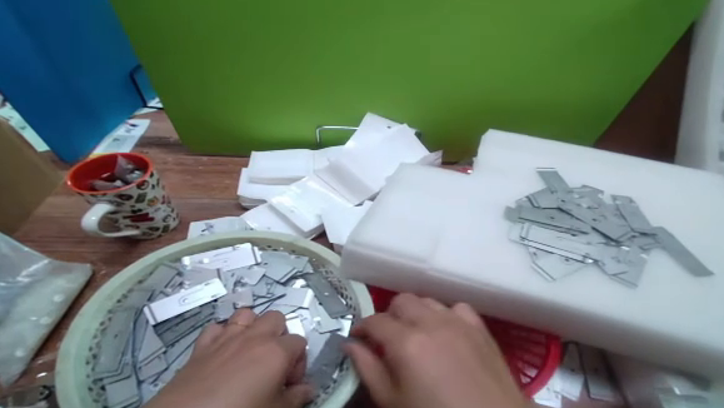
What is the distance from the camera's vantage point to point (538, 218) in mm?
346

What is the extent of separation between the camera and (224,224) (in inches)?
19.65

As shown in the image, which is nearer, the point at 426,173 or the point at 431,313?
the point at 431,313

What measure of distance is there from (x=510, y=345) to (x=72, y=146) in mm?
656

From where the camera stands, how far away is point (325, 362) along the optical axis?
31.8cm

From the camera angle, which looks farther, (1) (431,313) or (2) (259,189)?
(2) (259,189)

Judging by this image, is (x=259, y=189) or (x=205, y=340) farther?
(x=259, y=189)

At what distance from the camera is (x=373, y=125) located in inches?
20.42

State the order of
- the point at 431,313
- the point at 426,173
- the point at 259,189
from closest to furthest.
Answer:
1. the point at 431,313
2. the point at 426,173
3. the point at 259,189

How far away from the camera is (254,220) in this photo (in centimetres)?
47.0

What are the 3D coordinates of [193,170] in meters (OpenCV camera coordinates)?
(-0.249, -0.065, 0.582)

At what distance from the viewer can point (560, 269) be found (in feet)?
1.004

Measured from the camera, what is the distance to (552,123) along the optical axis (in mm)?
567

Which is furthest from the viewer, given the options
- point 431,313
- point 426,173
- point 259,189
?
point 259,189

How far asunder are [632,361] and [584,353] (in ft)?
0.134

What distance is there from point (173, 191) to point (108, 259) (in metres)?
0.145

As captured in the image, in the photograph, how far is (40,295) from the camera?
15.39 inches

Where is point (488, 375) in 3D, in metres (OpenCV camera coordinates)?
(0.071, 0.127, 0.220)

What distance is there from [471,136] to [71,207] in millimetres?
568

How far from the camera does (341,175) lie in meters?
0.491

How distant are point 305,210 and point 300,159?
0.105m

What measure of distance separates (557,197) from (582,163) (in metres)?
0.094

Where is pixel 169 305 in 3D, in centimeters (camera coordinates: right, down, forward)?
(-16.3, 11.3, 33.5)
